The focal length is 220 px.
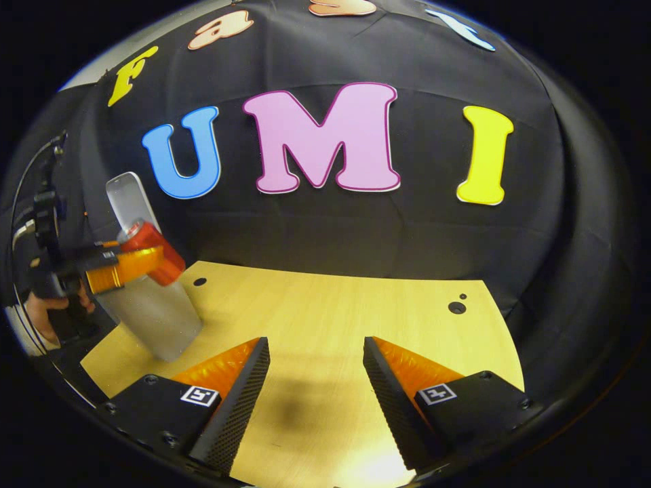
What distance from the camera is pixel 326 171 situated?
491mm

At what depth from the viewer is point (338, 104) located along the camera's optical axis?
0.394 metres

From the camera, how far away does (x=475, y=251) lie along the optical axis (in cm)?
52.9

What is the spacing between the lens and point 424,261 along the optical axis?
595mm

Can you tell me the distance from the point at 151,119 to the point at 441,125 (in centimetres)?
85.1

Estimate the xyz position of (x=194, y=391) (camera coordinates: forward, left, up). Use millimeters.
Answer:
(59, 54, -71)

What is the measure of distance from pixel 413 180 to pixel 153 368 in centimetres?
83.1

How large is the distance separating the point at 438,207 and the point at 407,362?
0.489 meters

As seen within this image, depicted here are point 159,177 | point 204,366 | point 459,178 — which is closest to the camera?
point 204,366

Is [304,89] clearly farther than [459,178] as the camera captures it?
No

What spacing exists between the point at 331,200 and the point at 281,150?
0.630 ft

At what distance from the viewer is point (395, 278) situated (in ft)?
2.136

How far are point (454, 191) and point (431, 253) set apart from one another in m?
0.211

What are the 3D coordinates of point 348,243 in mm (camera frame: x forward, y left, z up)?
(609, -64, 1)

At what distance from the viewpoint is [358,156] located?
45.9cm

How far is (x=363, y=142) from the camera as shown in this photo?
43.8cm

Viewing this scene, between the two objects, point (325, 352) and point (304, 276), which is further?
point (304, 276)

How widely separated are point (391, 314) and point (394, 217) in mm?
281

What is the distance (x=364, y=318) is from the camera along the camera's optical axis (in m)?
0.506

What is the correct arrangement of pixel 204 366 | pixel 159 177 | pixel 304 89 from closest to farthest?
pixel 204 366
pixel 304 89
pixel 159 177

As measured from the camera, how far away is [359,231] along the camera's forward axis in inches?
22.76

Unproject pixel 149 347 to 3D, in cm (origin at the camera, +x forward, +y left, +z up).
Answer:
(30.6, 38.4, -25.9)
